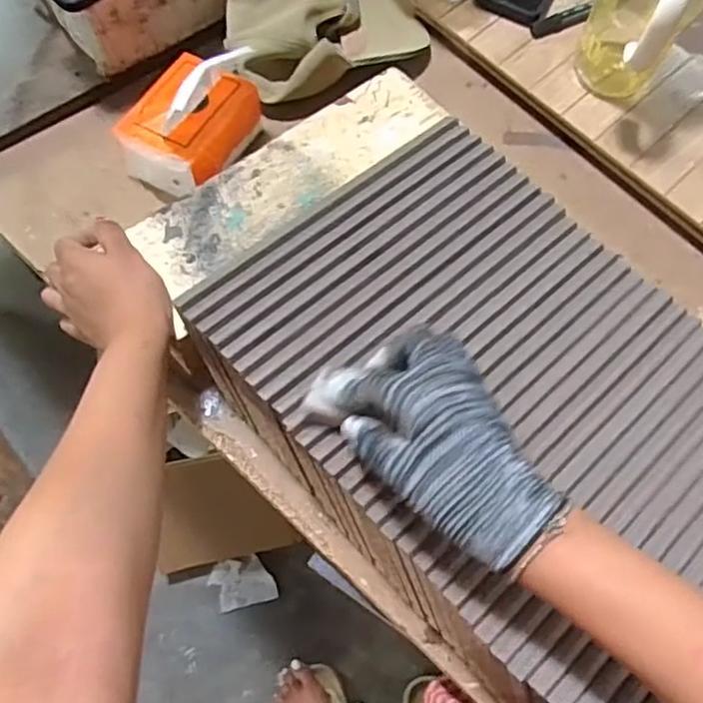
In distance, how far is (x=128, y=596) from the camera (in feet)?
1.026

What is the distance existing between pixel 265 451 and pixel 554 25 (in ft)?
1.848

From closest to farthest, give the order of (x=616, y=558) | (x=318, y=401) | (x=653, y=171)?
(x=616, y=558) < (x=318, y=401) < (x=653, y=171)

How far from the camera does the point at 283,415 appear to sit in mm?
444

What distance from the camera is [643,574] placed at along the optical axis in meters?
0.325

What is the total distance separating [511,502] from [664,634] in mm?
92

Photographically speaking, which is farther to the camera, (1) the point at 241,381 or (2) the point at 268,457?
(2) the point at 268,457

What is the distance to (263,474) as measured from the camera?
21.02 inches

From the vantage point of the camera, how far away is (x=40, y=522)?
1.016 ft

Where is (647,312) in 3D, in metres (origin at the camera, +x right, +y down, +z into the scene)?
(0.232, -0.031, 0.511)

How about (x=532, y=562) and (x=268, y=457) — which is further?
(x=268, y=457)

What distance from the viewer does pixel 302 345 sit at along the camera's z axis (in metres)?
0.479

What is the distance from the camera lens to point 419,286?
0.521 meters

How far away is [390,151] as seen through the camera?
590 mm

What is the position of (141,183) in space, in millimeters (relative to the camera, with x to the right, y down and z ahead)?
(-207, -166, 642)

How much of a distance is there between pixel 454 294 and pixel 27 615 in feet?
1.190

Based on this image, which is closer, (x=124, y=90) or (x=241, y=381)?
(x=241, y=381)

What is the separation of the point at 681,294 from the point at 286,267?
0.411 m

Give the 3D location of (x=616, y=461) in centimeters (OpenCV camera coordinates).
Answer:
(19.1, 7.9, 46.9)

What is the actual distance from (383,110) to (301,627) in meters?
1.060

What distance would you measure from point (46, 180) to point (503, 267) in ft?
1.438

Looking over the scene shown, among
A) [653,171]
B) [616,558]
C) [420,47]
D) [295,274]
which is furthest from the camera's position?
[420,47]

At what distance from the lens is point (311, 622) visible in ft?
4.320
